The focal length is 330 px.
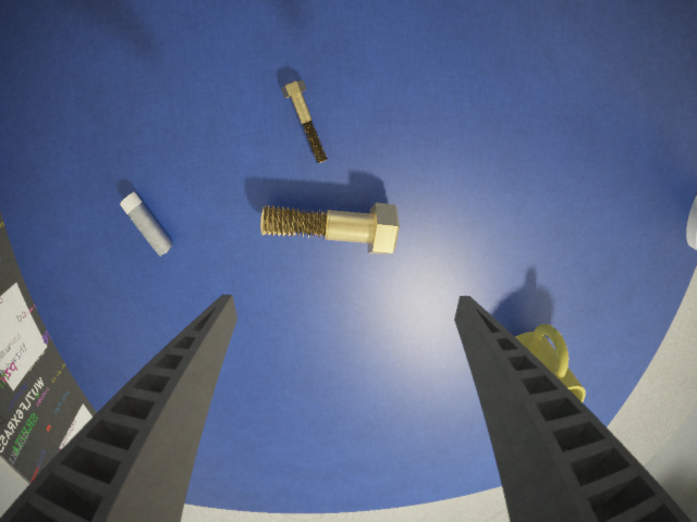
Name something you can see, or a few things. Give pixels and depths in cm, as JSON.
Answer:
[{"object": "bolt", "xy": [338, 225], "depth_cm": 20.3}, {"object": "battery", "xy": [146, 224], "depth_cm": 20.3}]

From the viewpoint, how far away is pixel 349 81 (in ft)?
0.61

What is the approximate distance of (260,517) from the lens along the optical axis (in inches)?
71.62

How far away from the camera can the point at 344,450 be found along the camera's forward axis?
360 millimetres

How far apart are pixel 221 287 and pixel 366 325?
12.1cm

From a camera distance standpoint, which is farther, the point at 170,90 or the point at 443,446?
the point at 443,446

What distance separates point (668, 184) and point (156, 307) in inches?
20.45

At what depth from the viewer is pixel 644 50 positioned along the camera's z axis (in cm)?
16.6

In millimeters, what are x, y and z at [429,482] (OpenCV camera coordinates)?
(128, 350, 430)

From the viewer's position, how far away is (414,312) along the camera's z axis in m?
0.27

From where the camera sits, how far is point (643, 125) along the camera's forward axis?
20.0 centimetres

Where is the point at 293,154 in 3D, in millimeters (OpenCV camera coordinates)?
(-36, -69, 204)

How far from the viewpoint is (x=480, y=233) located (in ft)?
0.78

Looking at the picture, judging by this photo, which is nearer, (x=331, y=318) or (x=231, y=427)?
(x=331, y=318)

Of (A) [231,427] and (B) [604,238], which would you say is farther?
(A) [231,427]

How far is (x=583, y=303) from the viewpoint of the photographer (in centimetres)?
28.4

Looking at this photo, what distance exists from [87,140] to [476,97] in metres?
0.28

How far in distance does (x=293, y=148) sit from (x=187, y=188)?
8.0 centimetres
